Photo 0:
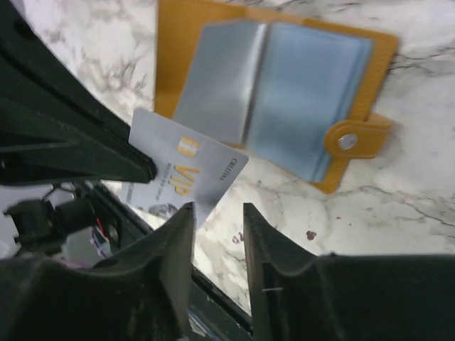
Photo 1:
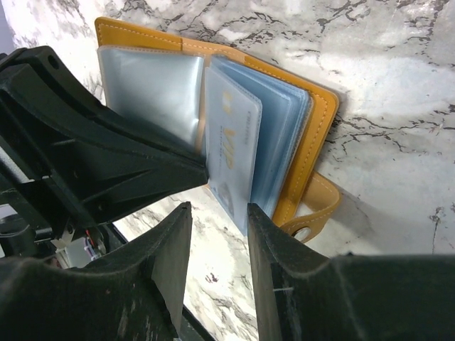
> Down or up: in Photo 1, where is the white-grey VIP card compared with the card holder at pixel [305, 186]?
up
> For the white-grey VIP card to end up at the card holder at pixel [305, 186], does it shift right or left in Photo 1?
right
